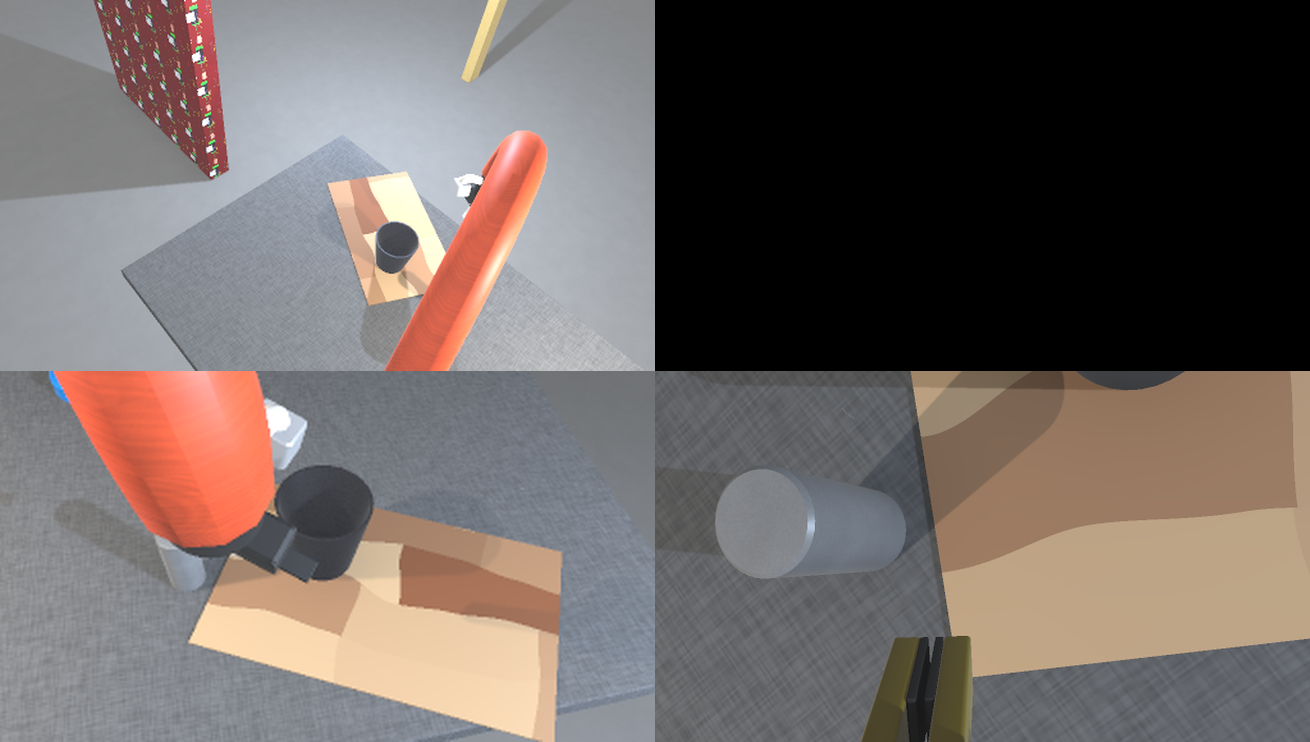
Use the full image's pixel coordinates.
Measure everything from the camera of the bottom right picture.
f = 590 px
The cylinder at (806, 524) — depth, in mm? 170 millimeters.
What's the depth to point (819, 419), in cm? 24.9 centimeters.
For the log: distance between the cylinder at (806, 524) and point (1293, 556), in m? 0.161 meters.
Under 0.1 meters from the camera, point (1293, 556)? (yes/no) No.
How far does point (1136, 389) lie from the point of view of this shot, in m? 0.213 meters.
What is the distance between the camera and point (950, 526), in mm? 232 millimeters.
